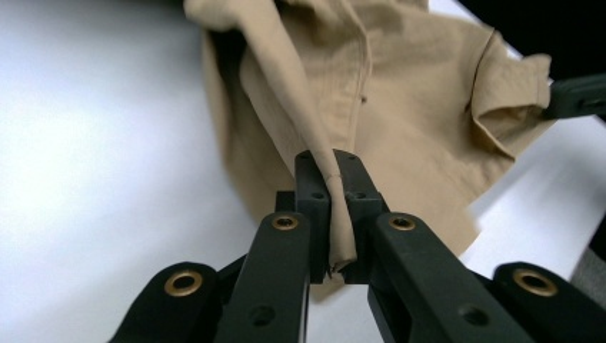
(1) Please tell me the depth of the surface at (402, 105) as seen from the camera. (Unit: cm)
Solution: 25 centimeters or so.
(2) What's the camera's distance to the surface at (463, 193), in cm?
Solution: The camera is 23 centimeters from the surface at (463, 193).
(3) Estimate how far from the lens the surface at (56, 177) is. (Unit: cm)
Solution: 16 centimeters, roughly.
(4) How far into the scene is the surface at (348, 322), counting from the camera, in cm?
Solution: The surface at (348, 322) sits about 16 centimeters away.
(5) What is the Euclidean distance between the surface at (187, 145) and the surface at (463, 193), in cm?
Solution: Estimated: 19 centimeters.
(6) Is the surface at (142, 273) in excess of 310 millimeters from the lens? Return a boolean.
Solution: false
